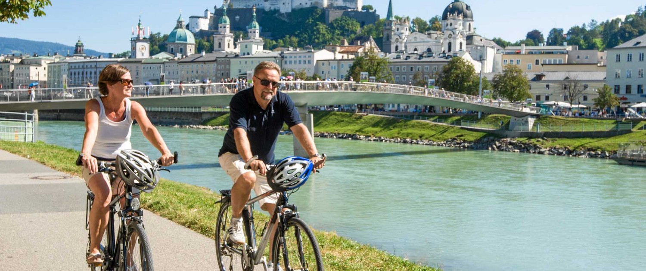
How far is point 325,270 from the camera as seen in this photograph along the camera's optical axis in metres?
5.77

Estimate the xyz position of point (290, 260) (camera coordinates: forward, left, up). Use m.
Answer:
(4.32, 0.18, -0.69)

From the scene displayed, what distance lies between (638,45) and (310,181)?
1901 inches

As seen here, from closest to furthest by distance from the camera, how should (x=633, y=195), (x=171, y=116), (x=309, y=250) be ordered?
(x=309, y=250), (x=633, y=195), (x=171, y=116)

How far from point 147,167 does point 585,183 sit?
26.1 metres

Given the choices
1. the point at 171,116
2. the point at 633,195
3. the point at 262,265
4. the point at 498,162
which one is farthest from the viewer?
the point at 171,116

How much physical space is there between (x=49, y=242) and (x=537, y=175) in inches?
1078

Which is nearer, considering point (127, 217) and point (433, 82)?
point (127, 217)

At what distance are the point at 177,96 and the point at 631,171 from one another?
64.6ft

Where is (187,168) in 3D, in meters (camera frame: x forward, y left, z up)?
(28.89, 5.03, -1.22)

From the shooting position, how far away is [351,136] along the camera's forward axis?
58125mm

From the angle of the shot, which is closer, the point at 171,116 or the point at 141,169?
the point at 141,169

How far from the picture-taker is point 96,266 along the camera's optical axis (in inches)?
182

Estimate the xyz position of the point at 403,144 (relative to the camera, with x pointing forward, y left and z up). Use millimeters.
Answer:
(52781, -5433, -597)

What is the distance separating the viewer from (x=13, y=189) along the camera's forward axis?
32.1ft

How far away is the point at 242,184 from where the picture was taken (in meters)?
4.60

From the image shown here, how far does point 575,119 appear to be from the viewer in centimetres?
5316

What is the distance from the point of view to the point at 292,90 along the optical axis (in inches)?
1449

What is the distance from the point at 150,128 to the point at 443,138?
163 ft

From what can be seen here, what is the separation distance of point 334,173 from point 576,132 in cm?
2420

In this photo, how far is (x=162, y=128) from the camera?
223ft

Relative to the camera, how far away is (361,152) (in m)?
43.0

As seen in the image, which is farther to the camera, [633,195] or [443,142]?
[443,142]
